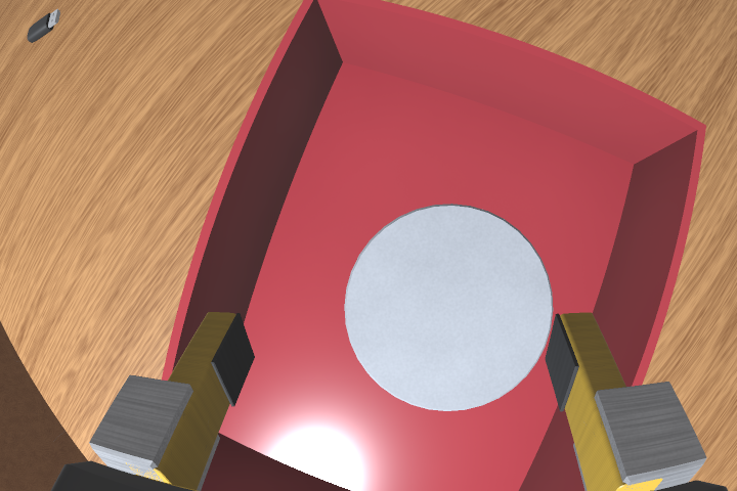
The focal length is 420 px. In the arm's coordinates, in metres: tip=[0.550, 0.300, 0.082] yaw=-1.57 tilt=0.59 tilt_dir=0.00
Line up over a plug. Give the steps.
Plug: pixel (43, 26)
Spot straight below the gripper: (405, 319)
Gap right in the image ≈ -0.287 m
Gap up in the image ≈ 0.208 m
Image right, in the arm's axes = (cos(yaw), sin(yaw)) = (cos(-1.57), sin(-1.57)) = (0.001, -1.000)
Image up, in the arm's axes = (-sin(yaw), cos(yaw)) = (1.000, 0.001)
Move = gap right × image right + gap up × image up = -0.287 × (0.001, -1.000) + 0.208 × (1.000, 0.001) = (0.208, 0.287) m
Goal = tip + move = (0.550, 0.300) + (0.208, 0.287) = (0.758, 0.587) m
Distance to move = √(0.208² + 0.287²) = 0.354 m
Lined up already (within 0.02 m)? 0.354 ≥ 0.02, so no
